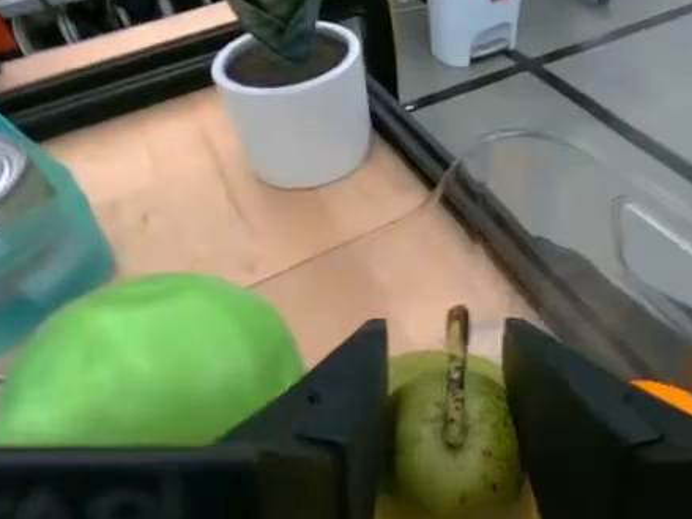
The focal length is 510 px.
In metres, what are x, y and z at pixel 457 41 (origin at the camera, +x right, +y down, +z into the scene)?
(0.438, -0.846, 1.941)

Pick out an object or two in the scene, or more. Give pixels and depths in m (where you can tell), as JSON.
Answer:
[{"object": "pear", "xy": [451, 425], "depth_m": 0.080}, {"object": "clear bin", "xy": [629, 237]}, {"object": "orange", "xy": [683, 399]}]

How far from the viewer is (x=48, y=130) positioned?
1.462 ft

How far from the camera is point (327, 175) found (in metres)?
0.346

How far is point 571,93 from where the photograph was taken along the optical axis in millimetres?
1777

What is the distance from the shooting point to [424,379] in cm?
9.0

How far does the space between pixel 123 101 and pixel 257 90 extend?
20.8 cm

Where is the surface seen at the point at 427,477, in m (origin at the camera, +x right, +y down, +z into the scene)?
(0.013, 0.033, 0.078)

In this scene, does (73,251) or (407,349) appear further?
(73,251)

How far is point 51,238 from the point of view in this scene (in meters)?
0.286

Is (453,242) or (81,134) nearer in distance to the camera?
(453,242)

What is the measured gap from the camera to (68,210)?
0.288 meters

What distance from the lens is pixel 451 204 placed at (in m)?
0.314

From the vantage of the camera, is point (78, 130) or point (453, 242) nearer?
point (453, 242)

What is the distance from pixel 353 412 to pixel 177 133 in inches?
15.75

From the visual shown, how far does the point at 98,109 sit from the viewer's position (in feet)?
1.475

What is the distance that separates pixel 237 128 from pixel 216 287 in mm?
218

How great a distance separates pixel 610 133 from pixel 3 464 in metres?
1.859
